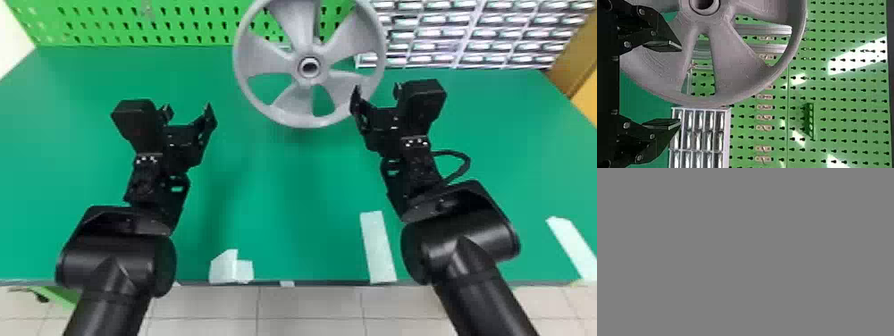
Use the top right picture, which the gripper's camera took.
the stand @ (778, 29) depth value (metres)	0.32
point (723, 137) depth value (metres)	0.55
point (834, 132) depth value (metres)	0.68
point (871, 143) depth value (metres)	0.68
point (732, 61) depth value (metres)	0.21
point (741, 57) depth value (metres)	0.21
